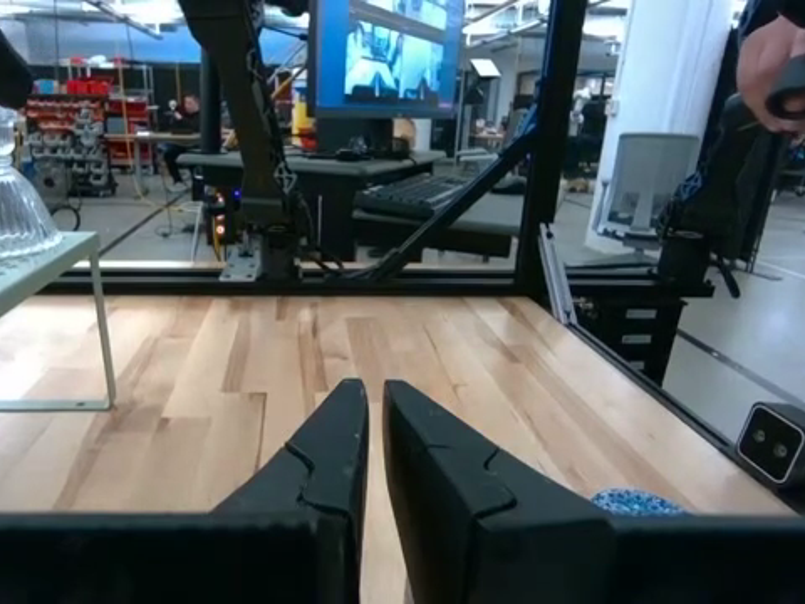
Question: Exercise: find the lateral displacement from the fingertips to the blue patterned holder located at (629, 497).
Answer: Right 0.16 m

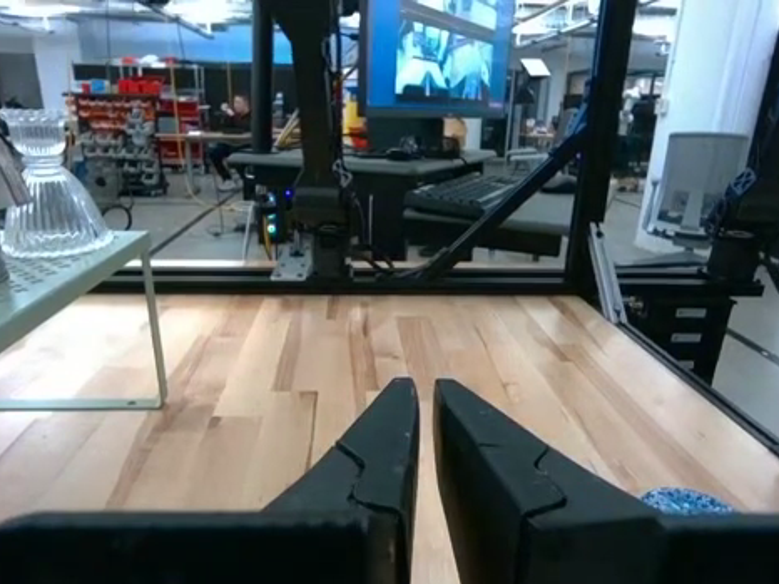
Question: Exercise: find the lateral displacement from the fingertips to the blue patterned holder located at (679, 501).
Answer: Right 0.16 m

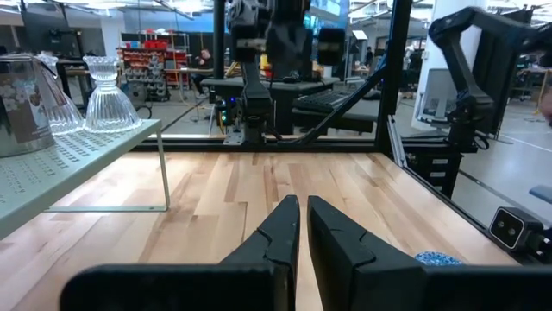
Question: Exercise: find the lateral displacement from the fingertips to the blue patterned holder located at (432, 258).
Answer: Right 0.15 m

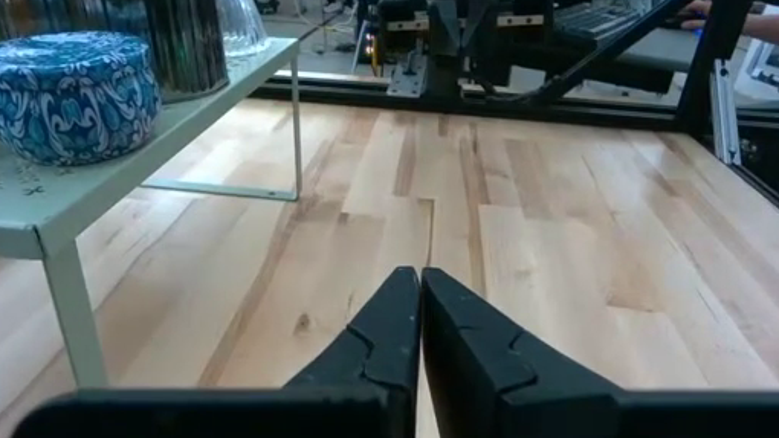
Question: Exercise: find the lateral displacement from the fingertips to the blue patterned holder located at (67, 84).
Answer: Left 0.13 m

